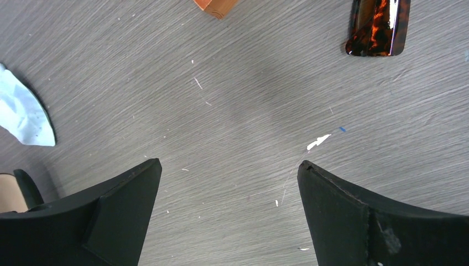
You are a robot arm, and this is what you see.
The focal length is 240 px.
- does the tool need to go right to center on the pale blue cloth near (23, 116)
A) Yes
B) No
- B)
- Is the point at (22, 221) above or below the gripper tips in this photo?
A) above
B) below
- B)
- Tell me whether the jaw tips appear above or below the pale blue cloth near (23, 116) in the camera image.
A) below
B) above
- A)
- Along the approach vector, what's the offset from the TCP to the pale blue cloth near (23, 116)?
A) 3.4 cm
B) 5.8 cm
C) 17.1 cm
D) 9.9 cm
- C)
